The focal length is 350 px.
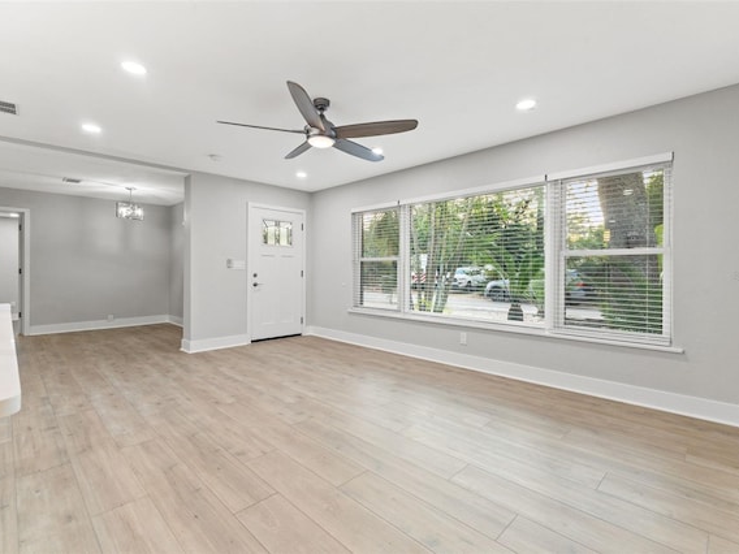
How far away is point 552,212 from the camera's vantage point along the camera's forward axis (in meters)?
3.61

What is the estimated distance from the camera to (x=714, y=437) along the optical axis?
2.51 meters

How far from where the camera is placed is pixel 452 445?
238 centimetres

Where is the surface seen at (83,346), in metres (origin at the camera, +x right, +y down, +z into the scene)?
(-4.33, 1.05, 5.25)

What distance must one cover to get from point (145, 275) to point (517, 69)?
770 centimetres

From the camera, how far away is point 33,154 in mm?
4186

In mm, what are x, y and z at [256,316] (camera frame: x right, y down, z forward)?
(-1821, 640, 5648)

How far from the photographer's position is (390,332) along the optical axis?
5101mm

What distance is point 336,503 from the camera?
1778mm

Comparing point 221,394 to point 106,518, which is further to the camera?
point 221,394

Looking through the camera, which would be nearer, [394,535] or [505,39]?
[394,535]

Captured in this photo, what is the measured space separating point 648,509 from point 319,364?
10.6 feet

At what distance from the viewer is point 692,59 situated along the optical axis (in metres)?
2.42

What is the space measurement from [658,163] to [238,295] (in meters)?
5.24

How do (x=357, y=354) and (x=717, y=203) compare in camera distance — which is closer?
(x=717, y=203)

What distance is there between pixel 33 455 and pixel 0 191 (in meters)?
6.03

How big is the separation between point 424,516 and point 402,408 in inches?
50.3

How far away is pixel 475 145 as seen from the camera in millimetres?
3960

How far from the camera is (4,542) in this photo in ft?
4.85

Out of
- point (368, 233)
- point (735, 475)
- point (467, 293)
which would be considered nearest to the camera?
point (735, 475)

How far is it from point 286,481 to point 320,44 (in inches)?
104

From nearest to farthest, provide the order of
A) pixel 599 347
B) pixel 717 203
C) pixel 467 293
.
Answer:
pixel 717 203 → pixel 599 347 → pixel 467 293

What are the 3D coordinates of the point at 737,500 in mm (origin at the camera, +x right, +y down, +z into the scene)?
(1891, 1150, 1856)
